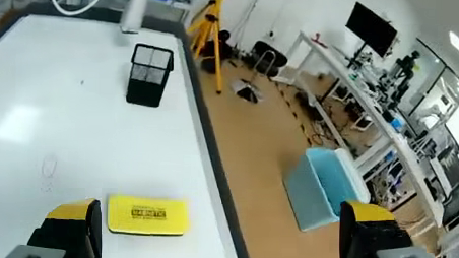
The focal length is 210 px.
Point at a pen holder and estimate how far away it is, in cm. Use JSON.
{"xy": [149, 74], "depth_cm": 36.8}
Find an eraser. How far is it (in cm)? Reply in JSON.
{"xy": [147, 213], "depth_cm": 24.4}
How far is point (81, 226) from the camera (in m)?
0.06
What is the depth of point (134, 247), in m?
0.22
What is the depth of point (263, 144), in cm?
171.1
